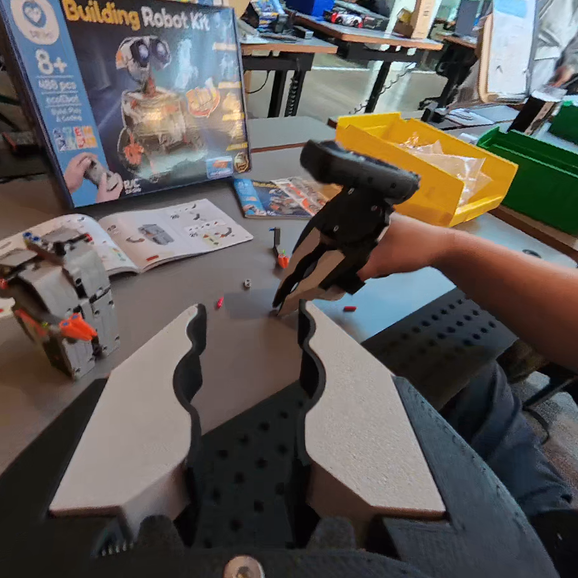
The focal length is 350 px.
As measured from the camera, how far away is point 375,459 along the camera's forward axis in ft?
0.227

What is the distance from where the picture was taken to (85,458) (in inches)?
2.49

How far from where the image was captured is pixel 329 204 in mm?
407

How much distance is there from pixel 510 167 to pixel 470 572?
32.58 inches

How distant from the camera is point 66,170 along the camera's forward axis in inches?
17.23

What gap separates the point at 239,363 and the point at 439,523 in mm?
306

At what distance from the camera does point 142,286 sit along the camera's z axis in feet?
1.319

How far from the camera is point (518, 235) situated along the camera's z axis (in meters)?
0.765

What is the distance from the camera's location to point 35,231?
1.338ft

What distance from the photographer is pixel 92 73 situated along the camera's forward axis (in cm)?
44.5

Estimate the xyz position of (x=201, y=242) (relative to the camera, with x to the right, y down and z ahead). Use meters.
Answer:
(-0.128, -0.060, 0.494)

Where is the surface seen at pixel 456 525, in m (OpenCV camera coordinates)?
(0.029, 0.042, 0.058)

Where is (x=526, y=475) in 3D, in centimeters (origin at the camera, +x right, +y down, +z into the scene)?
(29.1, 23.6, 43.1)

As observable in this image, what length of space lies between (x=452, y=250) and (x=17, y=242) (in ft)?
1.620

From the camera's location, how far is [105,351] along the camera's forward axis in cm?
31.0
